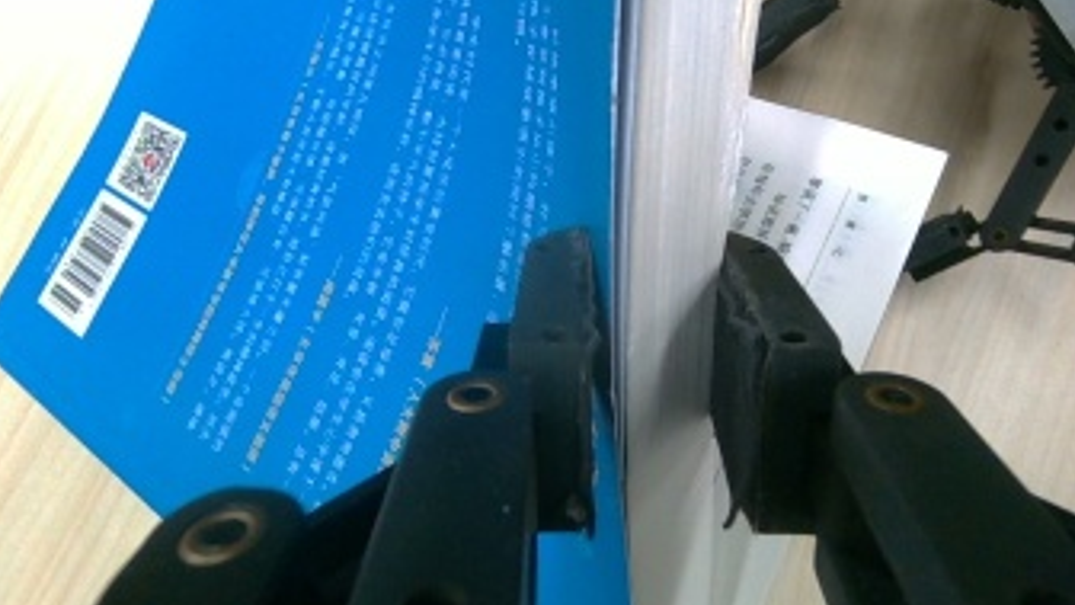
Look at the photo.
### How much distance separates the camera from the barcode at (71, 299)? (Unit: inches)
9.6

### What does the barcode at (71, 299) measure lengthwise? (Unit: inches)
1.8

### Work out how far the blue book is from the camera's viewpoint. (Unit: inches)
8.6

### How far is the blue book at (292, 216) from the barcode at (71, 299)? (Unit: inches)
3.8

